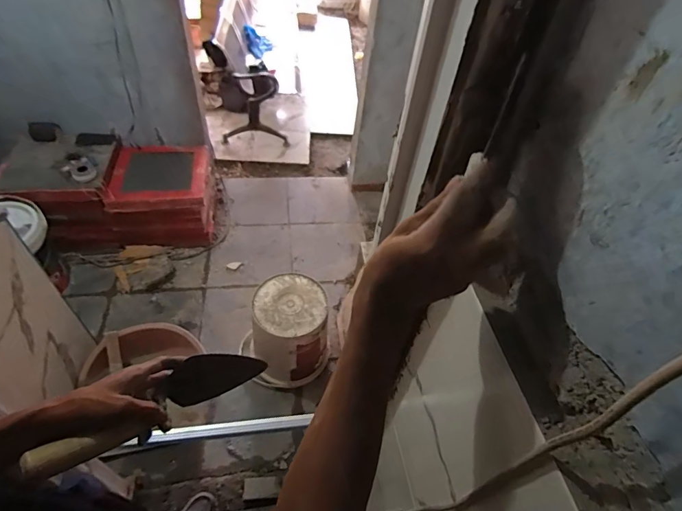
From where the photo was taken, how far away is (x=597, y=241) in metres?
0.269

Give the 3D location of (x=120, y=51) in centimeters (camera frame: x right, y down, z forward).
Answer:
(-90.8, -84.2, 164.7)

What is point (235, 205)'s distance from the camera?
2.178 metres

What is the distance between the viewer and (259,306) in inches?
54.02

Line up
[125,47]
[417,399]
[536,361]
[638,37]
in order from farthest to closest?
1. [125,47]
2. [417,399]
3. [536,361]
4. [638,37]

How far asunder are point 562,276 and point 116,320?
1818mm

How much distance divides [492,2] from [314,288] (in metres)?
1.237

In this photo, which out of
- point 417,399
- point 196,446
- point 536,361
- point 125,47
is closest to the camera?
point 536,361

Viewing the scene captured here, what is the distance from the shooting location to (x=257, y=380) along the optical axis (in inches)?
59.91

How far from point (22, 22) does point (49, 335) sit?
119.1 cm

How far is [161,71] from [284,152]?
111.4 cm

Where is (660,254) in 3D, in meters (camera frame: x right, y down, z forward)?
(0.178, -0.001, 0.226)

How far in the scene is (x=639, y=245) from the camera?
239 mm

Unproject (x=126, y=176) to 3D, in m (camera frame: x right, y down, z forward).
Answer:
(-0.935, -0.343, 1.748)

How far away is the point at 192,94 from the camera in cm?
185.1

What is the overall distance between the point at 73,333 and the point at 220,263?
67.3 cm

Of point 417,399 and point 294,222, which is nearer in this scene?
point 417,399

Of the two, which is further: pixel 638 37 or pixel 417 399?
pixel 417 399

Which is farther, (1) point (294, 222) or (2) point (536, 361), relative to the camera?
(1) point (294, 222)

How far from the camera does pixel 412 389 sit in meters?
1.211

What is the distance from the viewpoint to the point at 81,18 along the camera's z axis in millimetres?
1525

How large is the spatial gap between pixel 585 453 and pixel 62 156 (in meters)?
2.025

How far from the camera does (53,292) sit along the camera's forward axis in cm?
124.6
